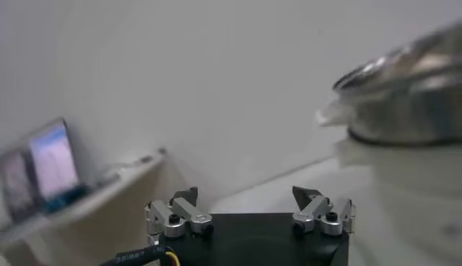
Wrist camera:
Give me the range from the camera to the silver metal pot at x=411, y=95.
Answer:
Close to 0.210 m.
